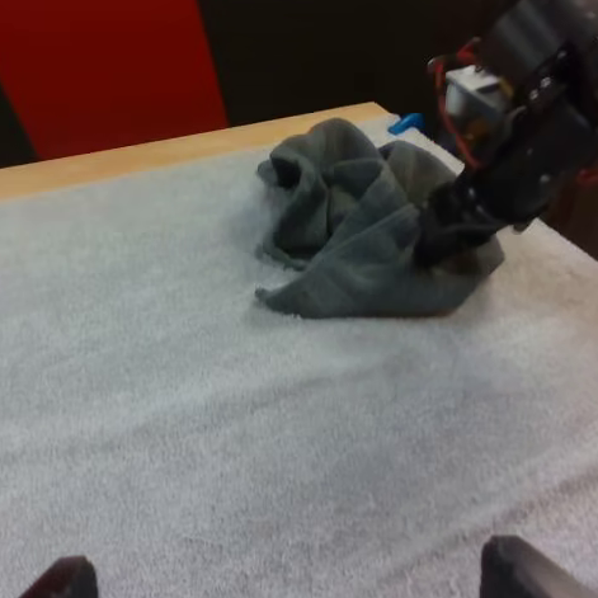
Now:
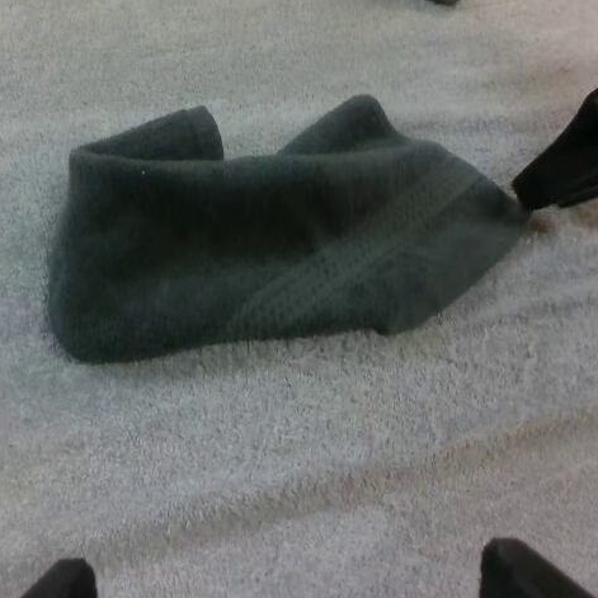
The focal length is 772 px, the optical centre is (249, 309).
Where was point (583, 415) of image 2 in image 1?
out of view
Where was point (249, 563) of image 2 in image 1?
out of view
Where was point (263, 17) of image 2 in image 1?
[153, 310]
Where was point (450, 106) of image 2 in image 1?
[333, 359]
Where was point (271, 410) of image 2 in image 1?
out of view
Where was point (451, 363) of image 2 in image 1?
out of view
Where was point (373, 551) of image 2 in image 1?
out of view
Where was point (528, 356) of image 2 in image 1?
[454, 590]
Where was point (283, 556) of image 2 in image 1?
out of view
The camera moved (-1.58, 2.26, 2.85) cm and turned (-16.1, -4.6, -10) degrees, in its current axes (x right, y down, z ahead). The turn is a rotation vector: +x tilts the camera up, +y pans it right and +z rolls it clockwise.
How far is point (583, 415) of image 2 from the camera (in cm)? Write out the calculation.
Same point in image 1: out of view, so can't triangulate
Depth ≈ 34.4 cm
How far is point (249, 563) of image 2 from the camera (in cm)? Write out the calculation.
Same point in image 1: out of view, so can't triangulate
Depth ≈ 27.9 cm
